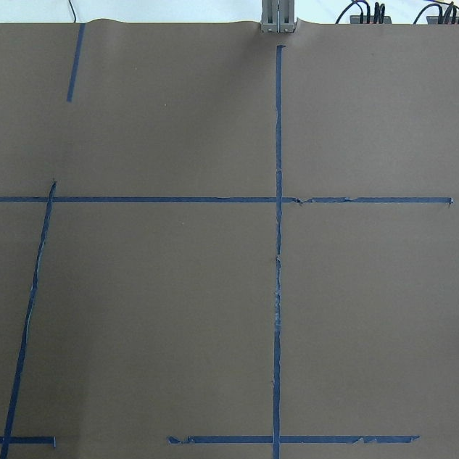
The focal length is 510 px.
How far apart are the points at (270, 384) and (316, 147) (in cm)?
43.6
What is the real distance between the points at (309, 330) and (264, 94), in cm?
46.6
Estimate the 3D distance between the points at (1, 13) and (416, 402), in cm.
124.6
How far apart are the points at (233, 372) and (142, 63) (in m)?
0.64
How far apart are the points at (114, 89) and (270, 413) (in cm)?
67.5
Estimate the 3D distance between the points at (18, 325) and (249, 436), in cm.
41.3
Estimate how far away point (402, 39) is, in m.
1.03
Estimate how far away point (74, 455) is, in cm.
74.9
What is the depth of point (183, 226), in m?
0.88
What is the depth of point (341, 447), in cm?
75.5
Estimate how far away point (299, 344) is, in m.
0.81
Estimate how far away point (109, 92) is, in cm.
97.6
